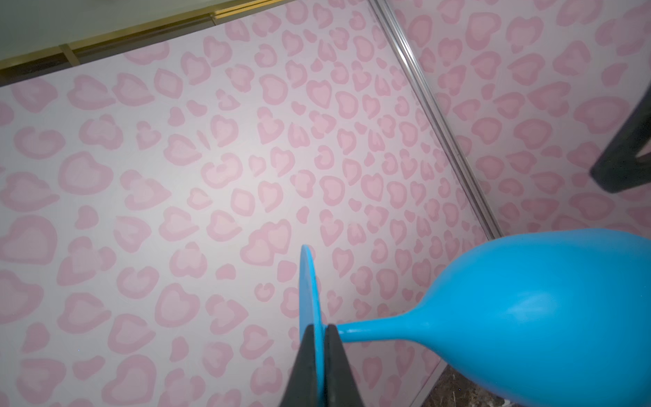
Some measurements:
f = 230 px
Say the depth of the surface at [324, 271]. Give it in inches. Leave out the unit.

21.3

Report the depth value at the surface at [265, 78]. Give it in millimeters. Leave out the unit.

544

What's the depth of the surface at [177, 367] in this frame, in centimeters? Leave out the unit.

40.5

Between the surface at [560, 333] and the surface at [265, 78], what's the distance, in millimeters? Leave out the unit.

601

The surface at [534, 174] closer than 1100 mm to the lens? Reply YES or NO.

YES

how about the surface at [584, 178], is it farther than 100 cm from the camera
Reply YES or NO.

NO

